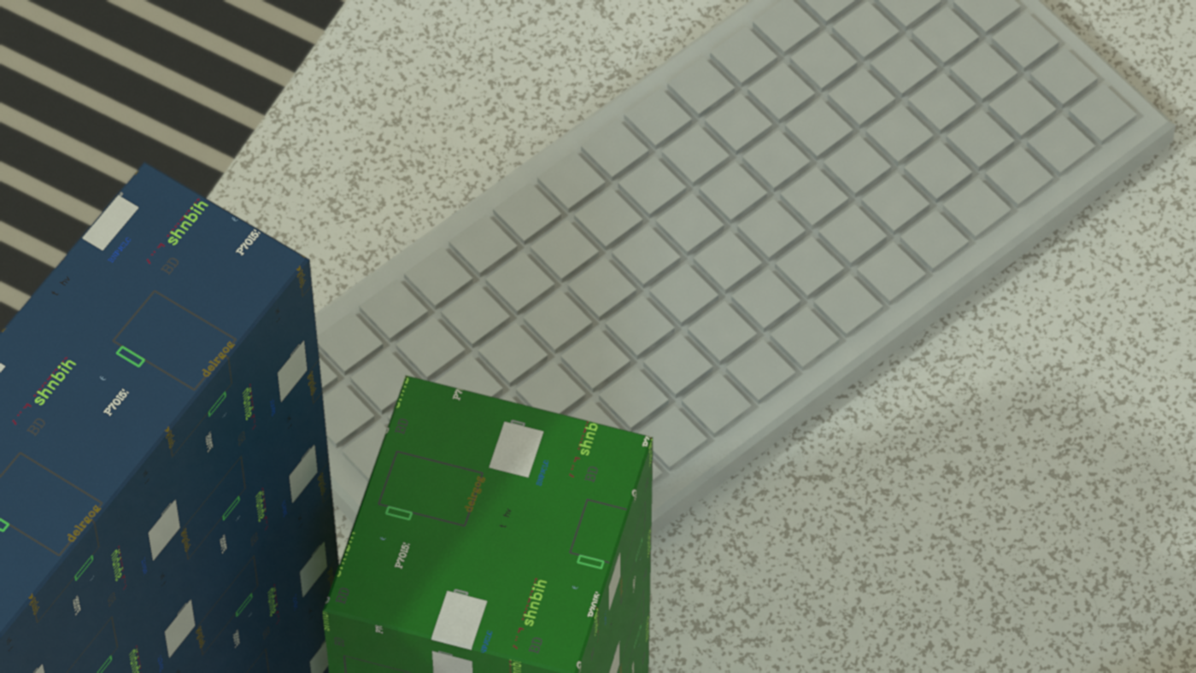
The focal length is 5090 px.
The estimated depth of the keyboard at (744, 230) from the camera is 1.68 meters.
The camera depth at the spot at pixel (420, 371) is 1.65 meters.
The spot at pixel (772, 207) is at a depth of 1.68 meters.
In this image, the depth of the spot at pixel (797, 59) is roughly 1.71 meters.
The spot at pixel (757, 547) appears at a camera distance of 1.64 meters.
Measured from the camera, the spot at pixel (610, 418) is 1.64 meters away.
The distance from the camera to the spot at pixel (609, 149) comes out to 1.69 meters.
The distance separating the keyboard at (744, 230) and the spot at pixel (420, 371) is roughly 0.12 meters.
